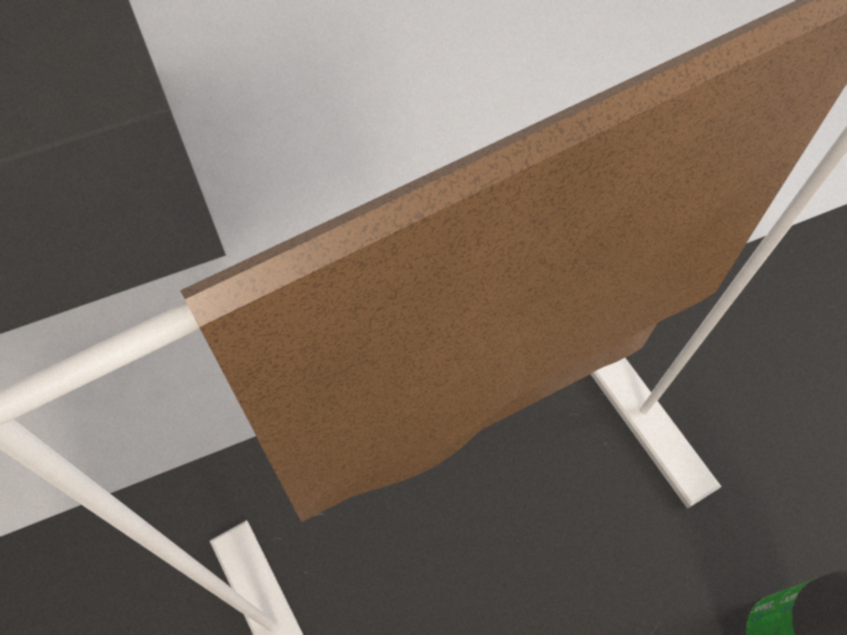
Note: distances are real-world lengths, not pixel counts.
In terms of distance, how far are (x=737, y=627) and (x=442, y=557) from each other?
215 millimetres

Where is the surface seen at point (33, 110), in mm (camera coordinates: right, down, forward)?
(-509, -271, 1088)

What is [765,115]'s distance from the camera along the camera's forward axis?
26.7 cm

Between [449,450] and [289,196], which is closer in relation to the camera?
[449,450]

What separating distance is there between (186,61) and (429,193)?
1.57 metres

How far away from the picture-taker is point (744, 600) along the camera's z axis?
0.62 meters

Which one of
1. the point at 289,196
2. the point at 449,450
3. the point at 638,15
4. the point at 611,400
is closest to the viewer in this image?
the point at 449,450

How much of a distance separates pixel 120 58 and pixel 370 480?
898 millimetres

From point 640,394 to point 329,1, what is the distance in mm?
1307

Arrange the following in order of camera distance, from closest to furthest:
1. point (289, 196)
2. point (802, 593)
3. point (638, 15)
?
1. point (802, 593)
2. point (289, 196)
3. point (638, 15)

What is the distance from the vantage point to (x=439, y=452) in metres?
0.45

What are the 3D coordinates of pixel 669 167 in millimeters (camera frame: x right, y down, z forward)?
(77, -47, 260)

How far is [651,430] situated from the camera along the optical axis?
66.1 cm

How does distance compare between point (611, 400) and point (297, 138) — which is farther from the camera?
point (297, 138)

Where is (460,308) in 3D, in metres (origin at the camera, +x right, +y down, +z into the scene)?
(0.012, -0.003, 0.262)

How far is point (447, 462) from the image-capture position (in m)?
0.66

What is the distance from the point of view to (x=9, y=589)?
612 mm

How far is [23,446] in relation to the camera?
0.20 m

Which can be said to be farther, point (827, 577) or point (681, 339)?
point (681, 339)

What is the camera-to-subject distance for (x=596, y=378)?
0.69 m

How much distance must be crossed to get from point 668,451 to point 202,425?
33.29 inches

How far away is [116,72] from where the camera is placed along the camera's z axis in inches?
44.02

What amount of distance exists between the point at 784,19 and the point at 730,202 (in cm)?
9.4
